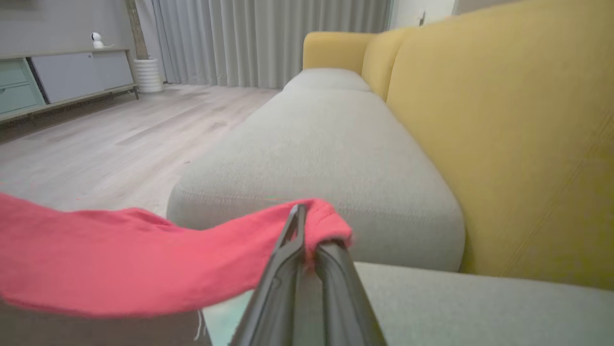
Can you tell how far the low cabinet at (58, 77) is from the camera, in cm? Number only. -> 166.5
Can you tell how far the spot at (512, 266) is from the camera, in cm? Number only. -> 36.3
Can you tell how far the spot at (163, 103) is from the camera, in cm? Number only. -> 242.2
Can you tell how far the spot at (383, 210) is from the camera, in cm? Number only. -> 39.0
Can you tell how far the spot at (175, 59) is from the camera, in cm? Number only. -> 329.2
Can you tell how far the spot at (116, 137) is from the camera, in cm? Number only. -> 155.1
